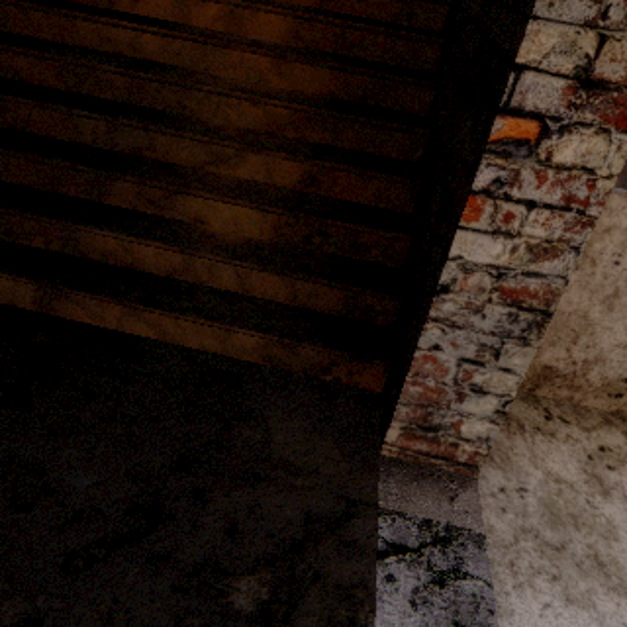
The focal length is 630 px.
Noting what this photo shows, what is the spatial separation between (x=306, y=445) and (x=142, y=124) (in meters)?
1.40

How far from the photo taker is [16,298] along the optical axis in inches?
86.6

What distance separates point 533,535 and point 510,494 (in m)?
0.14

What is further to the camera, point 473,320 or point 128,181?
point 128,181

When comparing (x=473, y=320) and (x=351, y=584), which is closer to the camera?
(x=351, y=584)

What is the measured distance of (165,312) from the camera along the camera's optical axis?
7.00 ft

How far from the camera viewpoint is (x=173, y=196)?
7.73ft

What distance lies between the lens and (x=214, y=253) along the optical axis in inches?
87.9

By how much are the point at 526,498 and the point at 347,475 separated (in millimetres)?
551

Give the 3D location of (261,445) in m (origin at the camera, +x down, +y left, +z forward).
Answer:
(0.39, 0.16, 1.91)

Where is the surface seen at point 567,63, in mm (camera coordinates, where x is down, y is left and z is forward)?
(-529, -527, 1338)

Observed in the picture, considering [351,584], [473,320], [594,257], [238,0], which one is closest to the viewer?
[351,584]

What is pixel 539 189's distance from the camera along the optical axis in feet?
4.88

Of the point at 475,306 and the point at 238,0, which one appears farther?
the point at 238,0

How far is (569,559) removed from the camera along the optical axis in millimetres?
1818

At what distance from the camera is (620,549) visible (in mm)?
1887

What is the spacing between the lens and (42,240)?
2288mm

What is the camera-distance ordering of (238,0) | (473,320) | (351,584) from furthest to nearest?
(238,0) → (473,320) → (351,584)

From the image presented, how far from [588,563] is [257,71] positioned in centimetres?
216

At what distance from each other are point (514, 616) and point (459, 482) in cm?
40

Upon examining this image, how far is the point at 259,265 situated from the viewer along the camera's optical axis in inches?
87.8

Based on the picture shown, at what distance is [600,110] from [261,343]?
1254 mm

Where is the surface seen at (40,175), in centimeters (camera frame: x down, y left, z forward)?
(-55, 108, 236)
